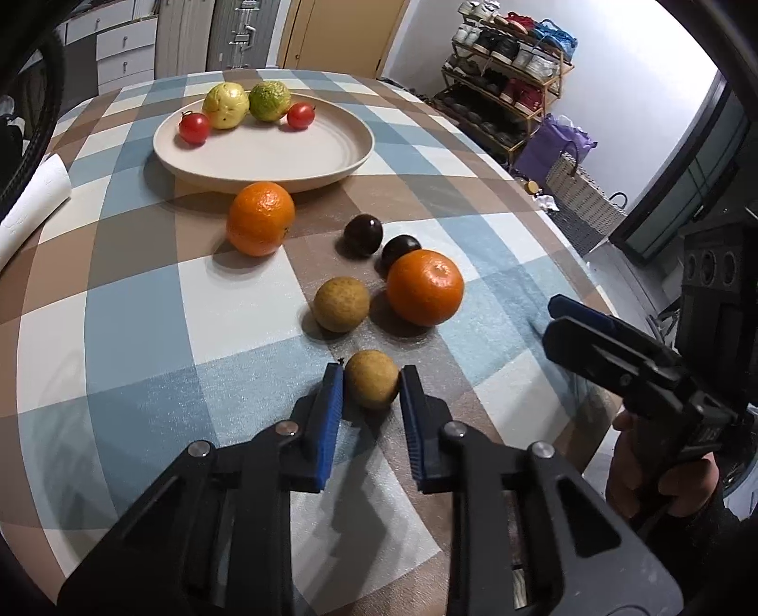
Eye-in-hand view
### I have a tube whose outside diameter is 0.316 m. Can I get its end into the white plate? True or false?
False.

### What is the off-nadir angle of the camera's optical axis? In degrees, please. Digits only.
38

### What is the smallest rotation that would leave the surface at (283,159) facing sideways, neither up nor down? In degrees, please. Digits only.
89

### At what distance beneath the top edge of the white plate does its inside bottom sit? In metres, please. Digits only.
0.025

